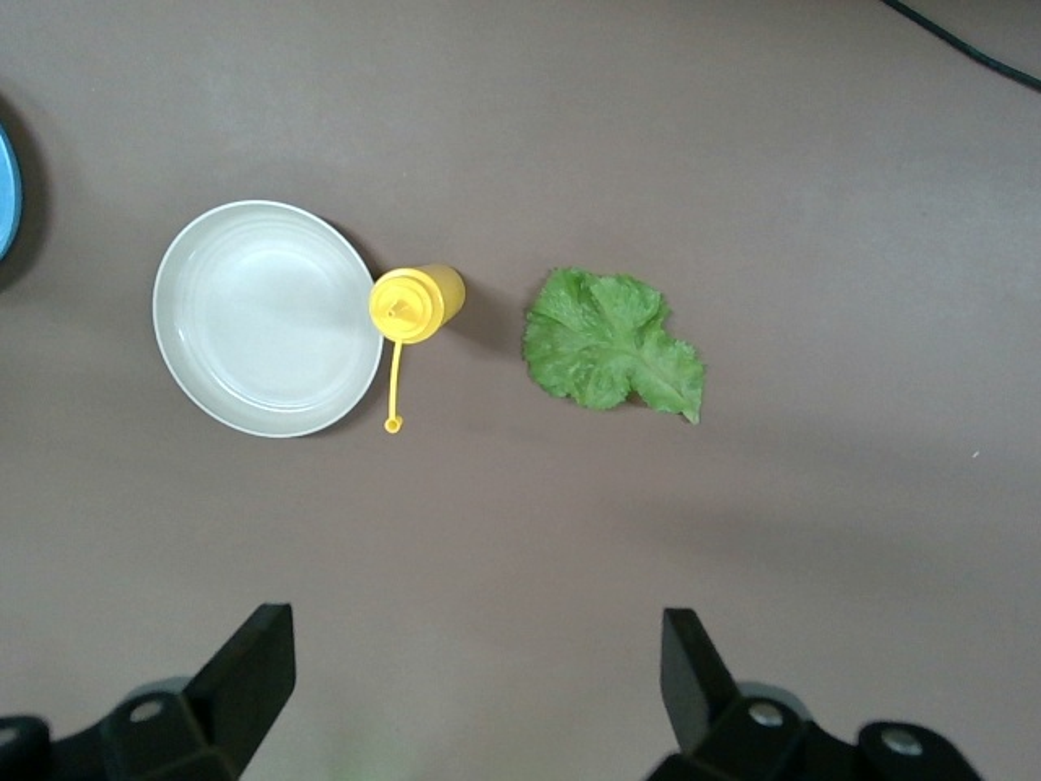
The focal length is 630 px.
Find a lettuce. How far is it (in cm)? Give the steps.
Position in the image: (610, 342)
Edges: (525, 330), (699, 355)
Size in the image = sqrt((699 - 525)^2 + (355 - 330)^2) = 176 px
Physical size: about 14.6 cm
Distance from the camera = focal length * physical size / size in the image = 630 * 14.6 / 176 = 52.3 cm
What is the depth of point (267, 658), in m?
0.135
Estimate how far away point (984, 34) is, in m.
0.461
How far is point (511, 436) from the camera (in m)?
0.557
